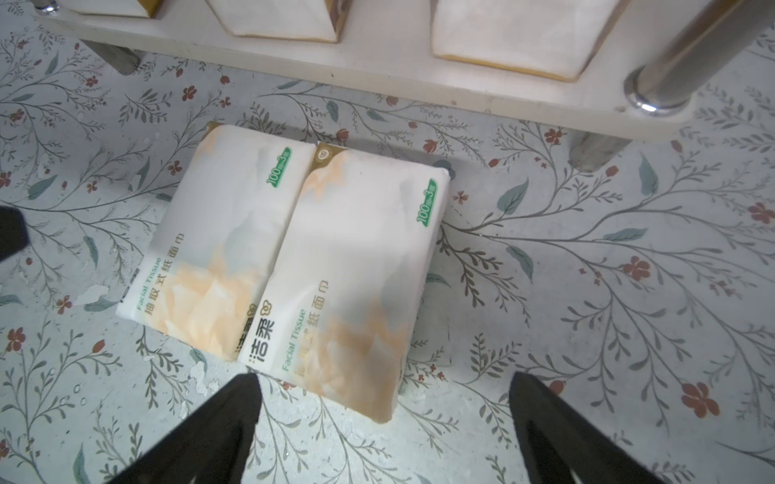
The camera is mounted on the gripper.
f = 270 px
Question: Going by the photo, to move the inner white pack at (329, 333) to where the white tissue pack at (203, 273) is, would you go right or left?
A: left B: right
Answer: A

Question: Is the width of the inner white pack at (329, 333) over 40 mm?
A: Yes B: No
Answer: A

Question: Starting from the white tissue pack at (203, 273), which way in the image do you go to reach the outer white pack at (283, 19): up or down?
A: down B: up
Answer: B

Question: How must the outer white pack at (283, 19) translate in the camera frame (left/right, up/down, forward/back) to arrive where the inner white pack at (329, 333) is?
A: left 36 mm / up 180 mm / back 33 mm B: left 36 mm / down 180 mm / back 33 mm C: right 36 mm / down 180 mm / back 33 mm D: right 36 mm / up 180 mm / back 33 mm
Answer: C

